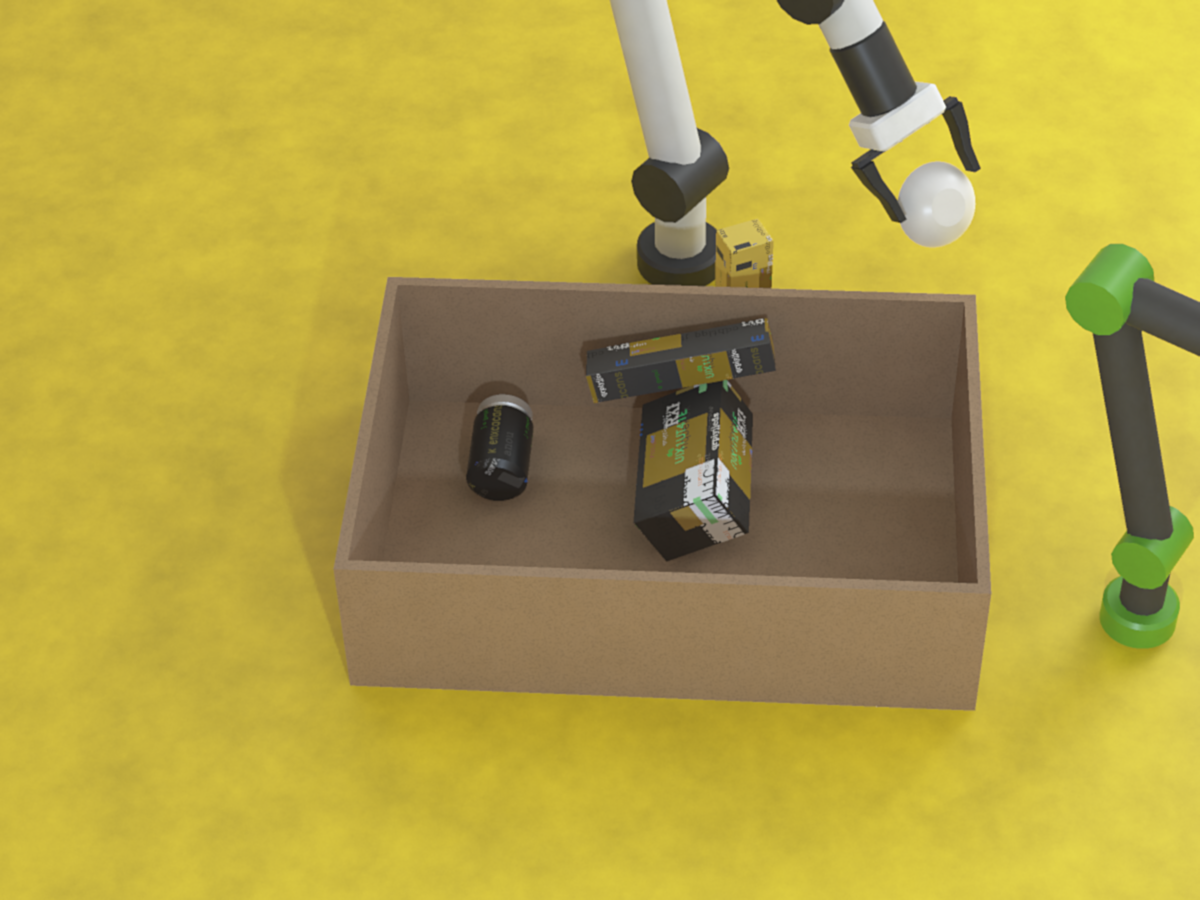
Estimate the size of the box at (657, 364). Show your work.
Physical size ≈ 19.0 cm
Opposite edges: (587, 377), (772, 344)
Size in pixels = √((772 - 587)² + (377 - 344)²) = 188 px
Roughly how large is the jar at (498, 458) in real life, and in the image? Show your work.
Physical size ≈ 11.3 cm
Opposite edges: (494, 500), (506, 395)
Size in pixels = √((506 - 494)² + (500 - 395)²) = 106 px
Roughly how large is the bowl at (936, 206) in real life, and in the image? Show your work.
Physical size ≈ 8.4 cm
Opposite edges: (936, 162), (936, 246)
Size in pixels = 246 - 162 = 84 px
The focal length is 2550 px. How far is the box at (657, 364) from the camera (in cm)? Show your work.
Distance from the camera = focal length × physical size / size in pixels = 2550 × 19.0 / 188 = 257.7 cm
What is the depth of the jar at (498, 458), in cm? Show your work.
Distance from the camera = focal length × physical size / size in pixels = 2550 × 11.3 / 106 = 271.8 cm
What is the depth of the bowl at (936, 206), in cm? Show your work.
Distance from the camera = focal length × physical size / size in pixels = 2550 × 8.4 / 84 = 255.0 cm
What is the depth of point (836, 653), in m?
2.383
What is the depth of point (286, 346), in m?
2.798
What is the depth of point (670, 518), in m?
2.517
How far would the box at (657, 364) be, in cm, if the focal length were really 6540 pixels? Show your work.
Distance from the camera = focal length × physical size / size in pixels = 6540 × 19.0 / 188 = 661.0 cm
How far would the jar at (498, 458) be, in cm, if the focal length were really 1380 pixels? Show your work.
Distance from the camera = focal length × physical size / size in pixels = 1380 × 11.3 / 106 = 147.1 cm
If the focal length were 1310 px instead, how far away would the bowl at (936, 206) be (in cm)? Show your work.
Distance from the camera = focal length × physical size / size in pixels = 1310 × 8.4 / 84 = 131.0 cm
